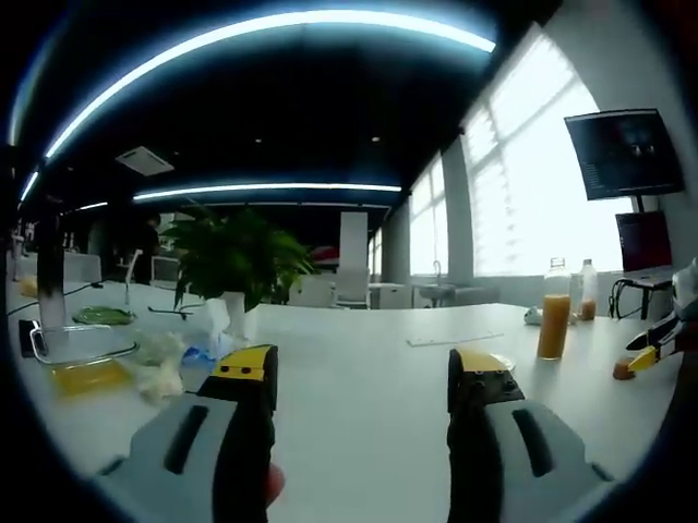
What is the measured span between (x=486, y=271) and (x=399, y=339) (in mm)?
1711

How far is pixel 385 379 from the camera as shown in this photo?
38.7 centimetres

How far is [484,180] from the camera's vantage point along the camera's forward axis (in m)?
2.002

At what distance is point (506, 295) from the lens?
1.635 m

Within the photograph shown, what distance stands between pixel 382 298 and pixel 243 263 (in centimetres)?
288.3

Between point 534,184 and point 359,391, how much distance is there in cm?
181.9

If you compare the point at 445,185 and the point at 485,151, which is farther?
the point at 445,185

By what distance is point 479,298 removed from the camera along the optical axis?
78.38 inches

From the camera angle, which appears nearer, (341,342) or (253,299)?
(253,299)

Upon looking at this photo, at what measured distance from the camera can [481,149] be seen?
2002 mm

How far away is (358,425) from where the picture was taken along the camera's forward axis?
9.13 inches

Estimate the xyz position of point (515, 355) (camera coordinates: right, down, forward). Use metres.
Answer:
(0.376, 0.245, 0.412)

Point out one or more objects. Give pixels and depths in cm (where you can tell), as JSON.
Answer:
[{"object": "bottle", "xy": [553, 315]}, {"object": "cap", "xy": [623, 371]}, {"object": "potted plant", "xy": [235, 256], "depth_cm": 41.5}]

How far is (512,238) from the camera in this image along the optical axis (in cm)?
161.9

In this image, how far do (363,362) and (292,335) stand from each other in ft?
0.972

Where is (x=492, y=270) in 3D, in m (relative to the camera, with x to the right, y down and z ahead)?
(1.257, 0.169, 1.878)

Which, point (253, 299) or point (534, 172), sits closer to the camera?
point (253, 299)

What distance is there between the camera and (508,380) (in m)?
0.064
